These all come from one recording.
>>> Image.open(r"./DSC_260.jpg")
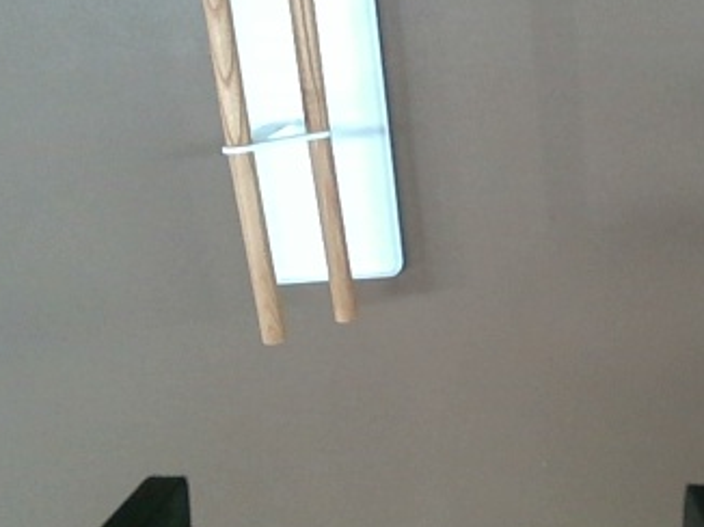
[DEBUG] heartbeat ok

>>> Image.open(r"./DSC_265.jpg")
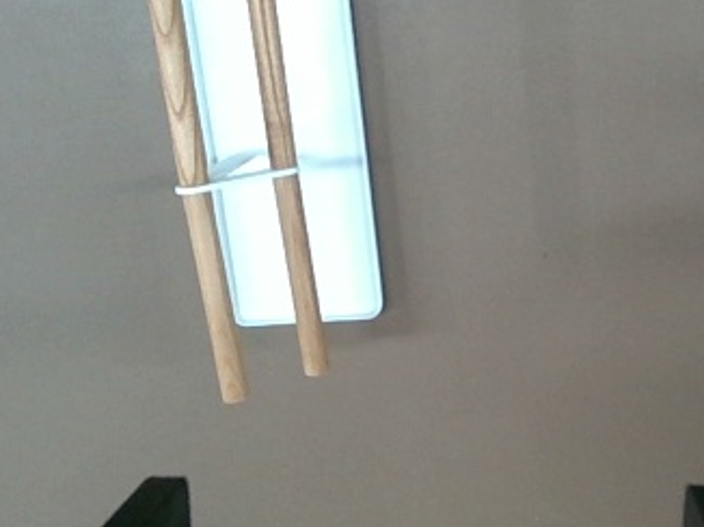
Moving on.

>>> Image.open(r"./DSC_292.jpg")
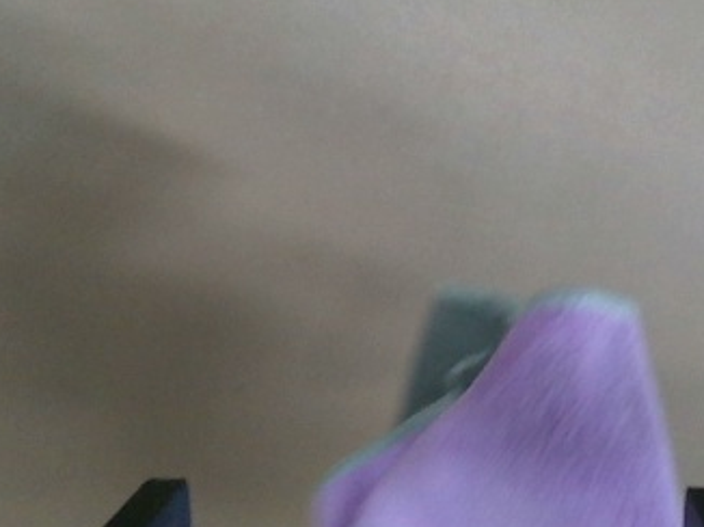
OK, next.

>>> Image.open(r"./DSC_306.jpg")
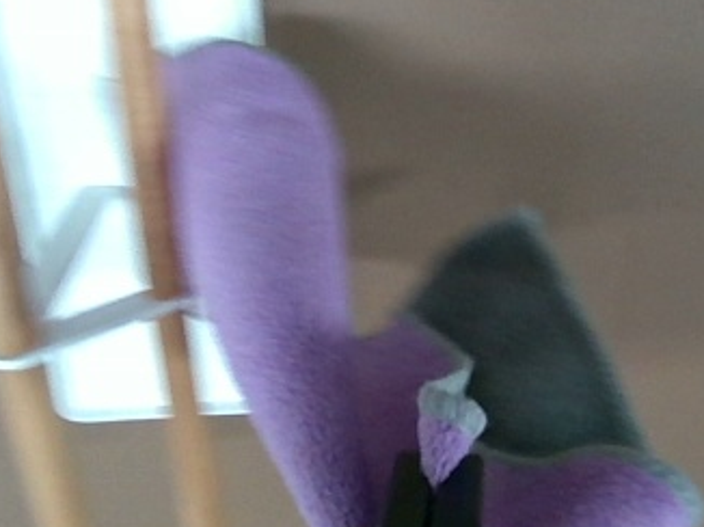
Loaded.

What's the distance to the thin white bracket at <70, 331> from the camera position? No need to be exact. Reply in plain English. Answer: It's about 28 centimeters away.
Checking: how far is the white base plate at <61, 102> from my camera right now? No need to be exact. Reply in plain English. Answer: The depth is 37 centimeters.
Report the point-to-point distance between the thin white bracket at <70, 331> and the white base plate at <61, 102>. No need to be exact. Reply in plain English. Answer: About 13 centimeters apart.
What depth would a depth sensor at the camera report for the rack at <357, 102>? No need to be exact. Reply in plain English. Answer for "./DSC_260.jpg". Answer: Estimated at 59 centimeters.
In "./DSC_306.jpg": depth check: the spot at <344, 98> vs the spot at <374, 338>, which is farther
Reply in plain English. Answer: It's the spot at <344, 98>.
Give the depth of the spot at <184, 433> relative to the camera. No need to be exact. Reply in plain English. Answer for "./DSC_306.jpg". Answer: The depth is 32 centimeters.
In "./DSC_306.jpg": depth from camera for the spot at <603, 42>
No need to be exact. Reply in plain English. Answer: Maybe 36 centimeters.
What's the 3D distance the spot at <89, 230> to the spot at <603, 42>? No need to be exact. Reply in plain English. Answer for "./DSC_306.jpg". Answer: Close to 23 centimeters.
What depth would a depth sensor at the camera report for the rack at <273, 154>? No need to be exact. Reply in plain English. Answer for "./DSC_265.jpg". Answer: Its depth is about 46 centimeters.
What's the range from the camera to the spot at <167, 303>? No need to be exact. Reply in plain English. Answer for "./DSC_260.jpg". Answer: The spot at <167, 303> sits about 68 centimeters away.
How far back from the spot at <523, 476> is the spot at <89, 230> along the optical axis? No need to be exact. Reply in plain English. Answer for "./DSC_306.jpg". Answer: The spot at <89, 230> sits 19 centimeters further back.
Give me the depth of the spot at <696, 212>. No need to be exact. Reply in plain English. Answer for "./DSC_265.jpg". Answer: The camera is 52 centimeters from the spot at <696, 212>.
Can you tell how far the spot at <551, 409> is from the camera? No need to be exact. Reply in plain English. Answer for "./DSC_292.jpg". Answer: Looks like 21 centimeters.
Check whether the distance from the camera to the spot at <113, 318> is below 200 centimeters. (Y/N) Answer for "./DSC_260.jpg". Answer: Y.
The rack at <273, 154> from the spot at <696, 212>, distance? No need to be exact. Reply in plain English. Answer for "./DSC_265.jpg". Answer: The distance is about 28 centimeters.
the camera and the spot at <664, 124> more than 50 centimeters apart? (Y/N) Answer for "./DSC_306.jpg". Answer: N.
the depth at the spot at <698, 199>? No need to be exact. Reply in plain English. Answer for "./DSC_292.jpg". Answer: Around 59 centimeters.
